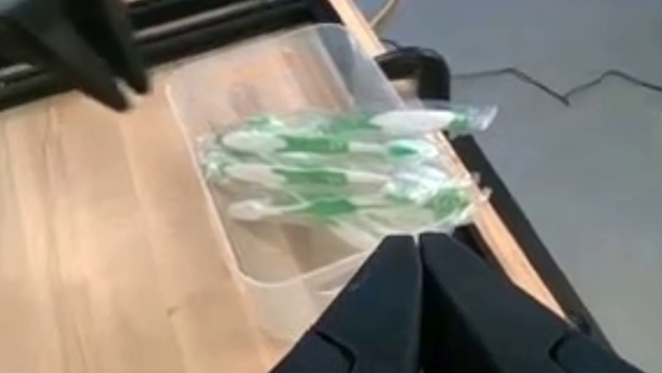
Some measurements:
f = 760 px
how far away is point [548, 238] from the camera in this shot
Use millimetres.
1518 millimetres
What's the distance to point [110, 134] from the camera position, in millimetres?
600 millimetres
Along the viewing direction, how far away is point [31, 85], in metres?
0.629 metres
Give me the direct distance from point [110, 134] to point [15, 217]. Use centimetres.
9.6 centimetres
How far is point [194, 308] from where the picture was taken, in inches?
19.5 inches
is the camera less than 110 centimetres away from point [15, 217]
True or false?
true
